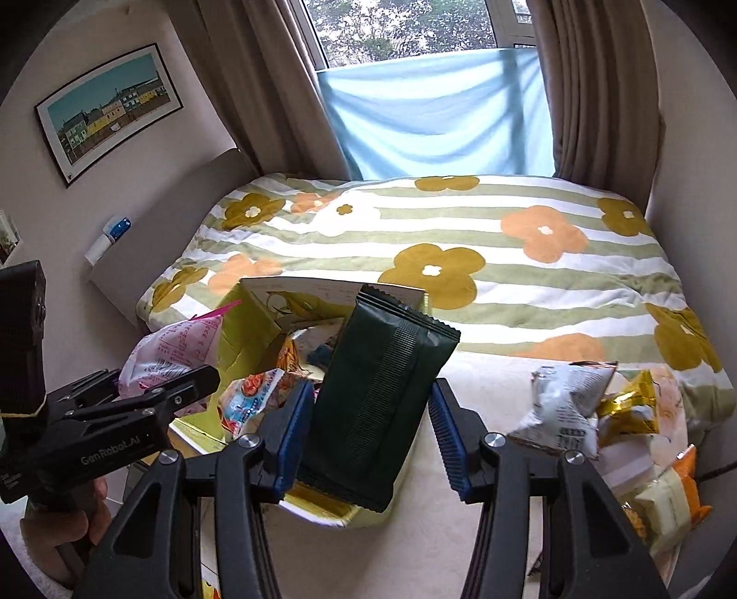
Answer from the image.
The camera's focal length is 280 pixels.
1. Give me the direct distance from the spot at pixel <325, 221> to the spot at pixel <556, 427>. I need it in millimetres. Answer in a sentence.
The vector from the spot at pixel <325, 221> to the spot at pixel <556, 427> has a length of 962 mm.
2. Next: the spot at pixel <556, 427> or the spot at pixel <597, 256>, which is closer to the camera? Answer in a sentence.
Weighing the spot at pixel <556, 427> against the spot at pixel <597, 256> for camera distance, the nearer is the spot at pixel <556, 427>.
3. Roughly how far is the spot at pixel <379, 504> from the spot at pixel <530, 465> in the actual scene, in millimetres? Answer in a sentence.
A string stretched from the spot at pixel <379, 504> to the spot at pixel <530, 465> would measure 71 mm.
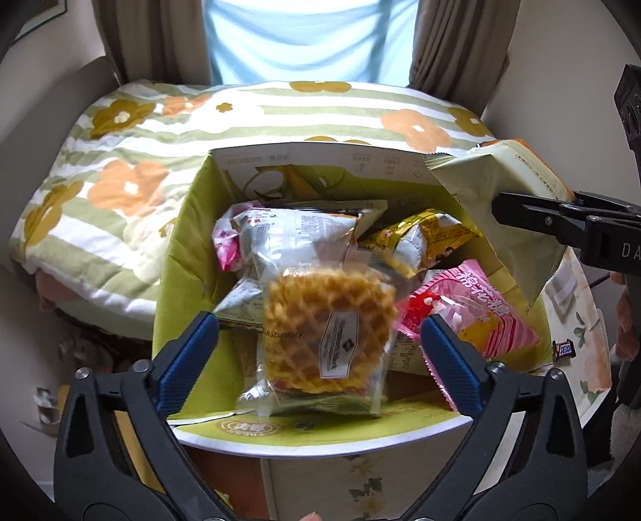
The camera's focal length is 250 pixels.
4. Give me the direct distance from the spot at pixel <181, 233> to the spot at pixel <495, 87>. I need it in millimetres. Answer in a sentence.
The vector from the spot at pixel <181, 233> to the spot at pixel <495, 87> has a length of 1538 mm.
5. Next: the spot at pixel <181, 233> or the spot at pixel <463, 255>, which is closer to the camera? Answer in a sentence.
Weighing the spot at pixel <181, 233> against the spot at pixel <463, 255> for camera distance, the nearer is the spot at pixel <181, 233>.
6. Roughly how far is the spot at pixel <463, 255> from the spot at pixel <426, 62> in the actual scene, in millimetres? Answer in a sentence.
A string stretched from the spot at pixel <463, 255> to the spot at pixel <426, 62> would measure 1195 mm.
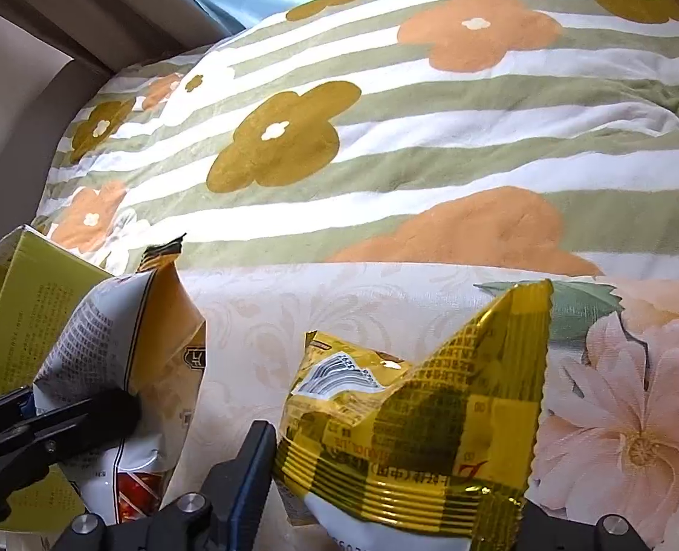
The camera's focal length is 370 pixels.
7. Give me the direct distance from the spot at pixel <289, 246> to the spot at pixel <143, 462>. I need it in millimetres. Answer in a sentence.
The vector from the spot at pixel <289, 246> to the spot at pixel <143, 462> has a length of 343 mm.
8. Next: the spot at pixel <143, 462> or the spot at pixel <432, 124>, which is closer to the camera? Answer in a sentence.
Weighing the spot at pixel <143, 462> against the spot at pixel <432, 124> for camera distance, the nearer is the spot at pixel <143, 462>.
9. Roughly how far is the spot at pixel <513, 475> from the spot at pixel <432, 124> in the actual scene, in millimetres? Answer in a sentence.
A string stretched from the spot at pixel <513, 475> to the spot at pixel <432, 124> would measure 456 mm.
